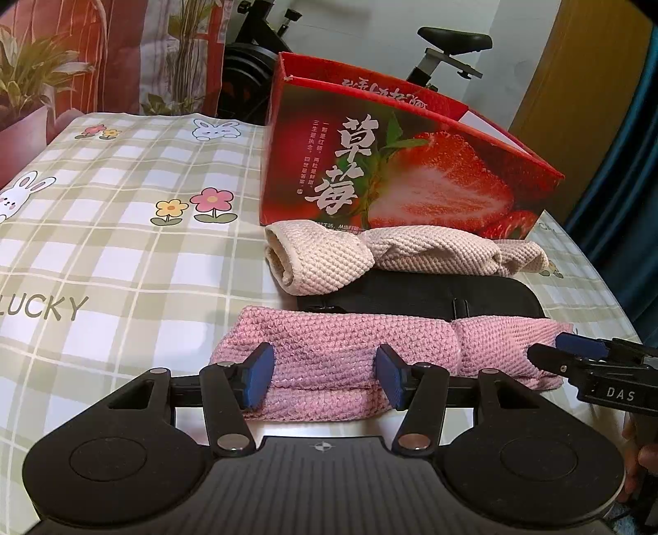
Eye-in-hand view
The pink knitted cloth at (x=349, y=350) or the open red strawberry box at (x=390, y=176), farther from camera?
It would be the open red strawberry box.
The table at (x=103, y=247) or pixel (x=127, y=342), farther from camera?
It would be the table at (x=103, y=247).
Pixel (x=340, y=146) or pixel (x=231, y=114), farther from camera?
It would be pixel (x=231, y=114).
